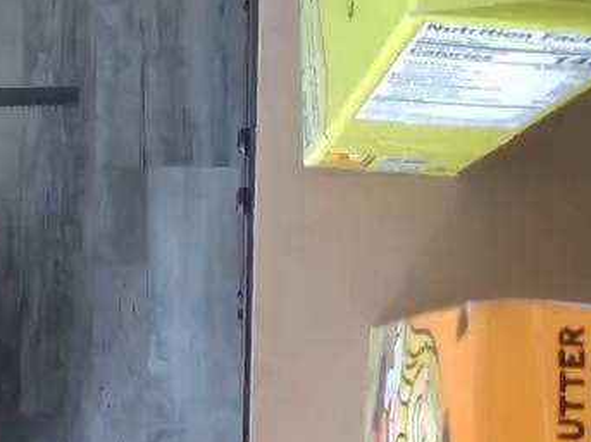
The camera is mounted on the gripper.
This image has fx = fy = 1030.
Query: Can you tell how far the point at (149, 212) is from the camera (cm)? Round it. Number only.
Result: 105
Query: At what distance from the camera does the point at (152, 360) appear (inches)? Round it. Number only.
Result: 41
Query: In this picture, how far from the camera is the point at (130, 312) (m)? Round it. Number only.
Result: 1.04
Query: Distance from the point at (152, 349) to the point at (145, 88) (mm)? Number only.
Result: 268
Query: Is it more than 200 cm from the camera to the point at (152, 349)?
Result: No.
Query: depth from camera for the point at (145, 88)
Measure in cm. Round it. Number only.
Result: 107
